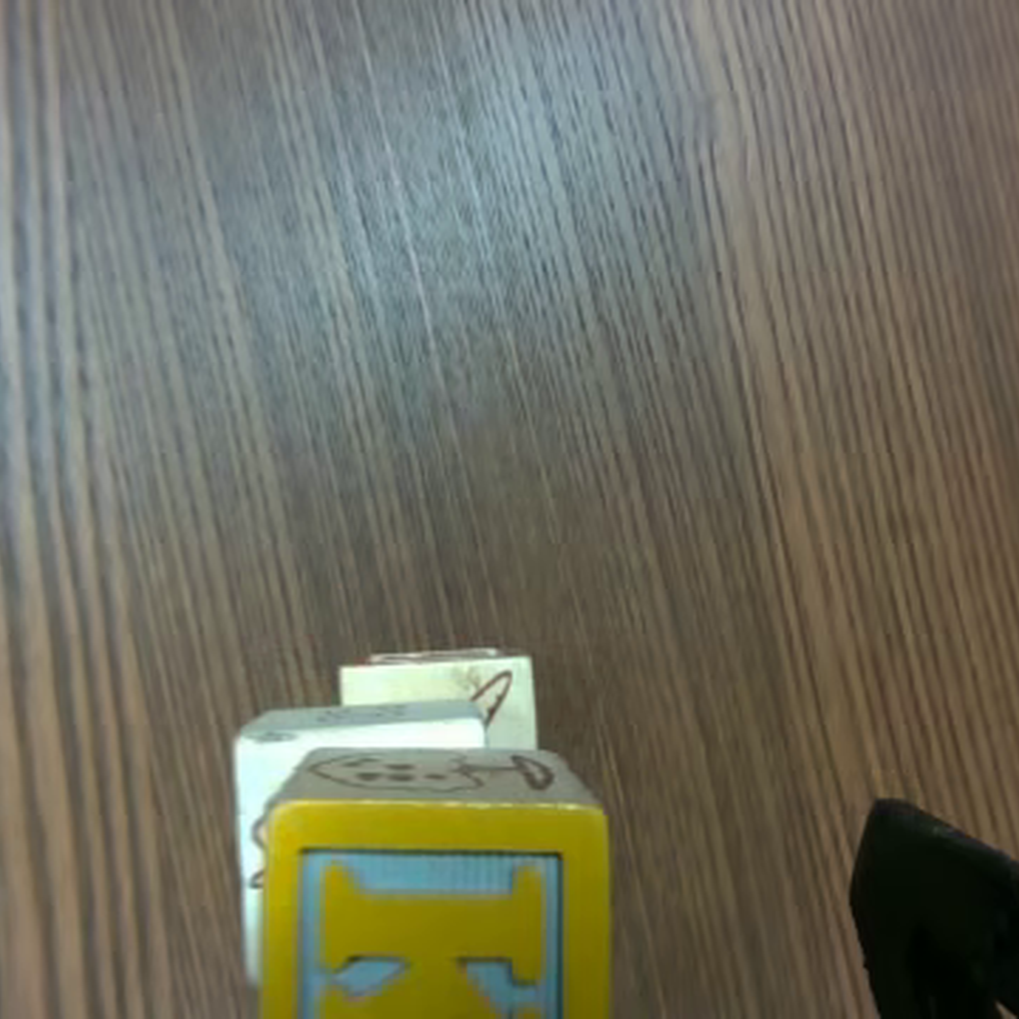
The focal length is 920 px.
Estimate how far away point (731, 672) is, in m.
0.17
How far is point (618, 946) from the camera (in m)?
0.17
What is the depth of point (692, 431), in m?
0.17
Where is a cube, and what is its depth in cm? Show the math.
Location: (437, 890)
Endpoints: (267, 884), (607, 884)
Size in pixels = 607 - 267 = 340 px
Real size ≈ 2.9 cm
Distance from the camera = focal length · real size / size in pixels = 920 · 2.9 / 340 = 7.8 cm
